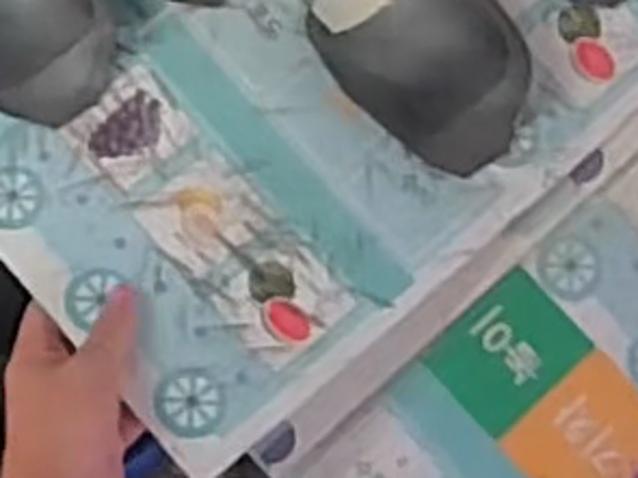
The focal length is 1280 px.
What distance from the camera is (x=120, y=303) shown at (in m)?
0.742

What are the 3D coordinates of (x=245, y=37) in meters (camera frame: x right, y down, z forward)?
(-0.047, -0.128, 0.804)

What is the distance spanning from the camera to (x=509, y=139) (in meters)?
0.810

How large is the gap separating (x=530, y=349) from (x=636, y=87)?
18.4 cm

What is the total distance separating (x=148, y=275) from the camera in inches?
29.70

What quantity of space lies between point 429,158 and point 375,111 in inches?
1.77

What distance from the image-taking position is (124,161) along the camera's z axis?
0.780 metres

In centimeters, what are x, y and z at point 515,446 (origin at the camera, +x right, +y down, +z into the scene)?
(12.0, 12.7, 80.0)

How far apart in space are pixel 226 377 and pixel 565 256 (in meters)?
0.237

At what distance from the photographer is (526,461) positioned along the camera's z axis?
0.800 m

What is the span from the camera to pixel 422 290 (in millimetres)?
785

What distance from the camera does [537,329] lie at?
81.3 centimetres

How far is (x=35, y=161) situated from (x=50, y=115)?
0.029 m

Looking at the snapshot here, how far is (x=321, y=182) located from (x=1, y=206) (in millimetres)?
196

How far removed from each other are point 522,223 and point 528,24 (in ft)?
0.421

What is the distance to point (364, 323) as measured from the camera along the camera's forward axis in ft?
2.514

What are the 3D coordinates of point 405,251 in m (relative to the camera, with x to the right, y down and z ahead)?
(0.052, 0.008, 0.783)

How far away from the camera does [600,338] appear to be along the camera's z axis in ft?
2.701
